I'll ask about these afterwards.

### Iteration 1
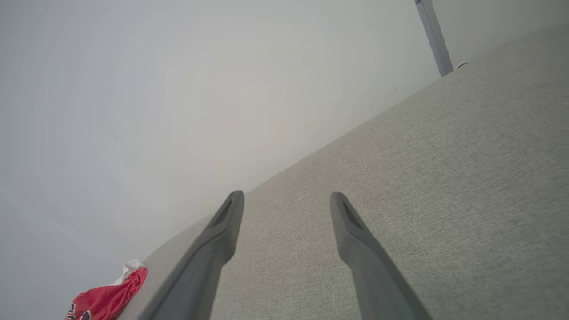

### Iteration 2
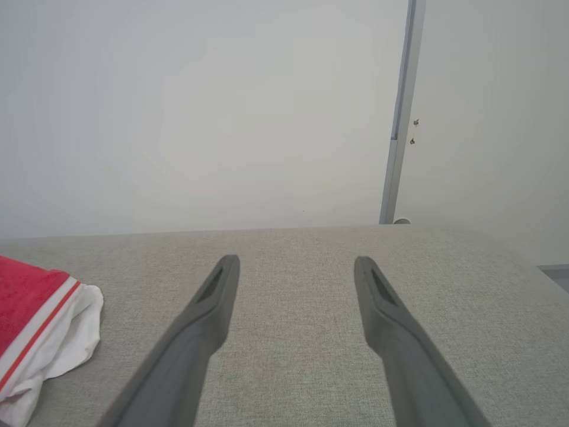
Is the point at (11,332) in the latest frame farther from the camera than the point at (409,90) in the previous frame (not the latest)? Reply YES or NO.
NO

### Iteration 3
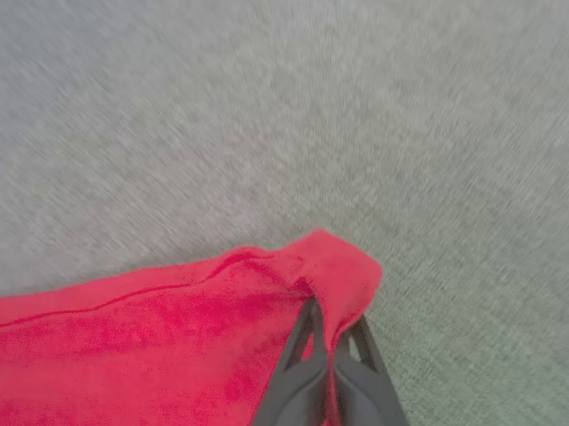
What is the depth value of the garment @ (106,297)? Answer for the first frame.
17.4 in
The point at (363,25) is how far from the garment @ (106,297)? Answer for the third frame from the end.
30.9 in
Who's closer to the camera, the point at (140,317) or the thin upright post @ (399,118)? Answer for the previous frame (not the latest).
the point at (140,317)
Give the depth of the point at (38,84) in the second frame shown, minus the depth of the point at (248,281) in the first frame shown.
7.9 in
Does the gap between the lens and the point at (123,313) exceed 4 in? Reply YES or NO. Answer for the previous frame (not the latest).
YES
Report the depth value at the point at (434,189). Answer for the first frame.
8.0 in
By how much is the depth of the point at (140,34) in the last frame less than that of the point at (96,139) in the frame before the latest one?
13.4 in
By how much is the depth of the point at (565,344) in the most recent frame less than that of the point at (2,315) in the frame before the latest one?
3.1 in
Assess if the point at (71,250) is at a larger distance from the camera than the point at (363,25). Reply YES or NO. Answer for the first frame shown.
YES
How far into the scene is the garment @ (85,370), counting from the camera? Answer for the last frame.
5.4 in
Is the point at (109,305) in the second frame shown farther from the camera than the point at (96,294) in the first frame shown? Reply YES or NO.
NO
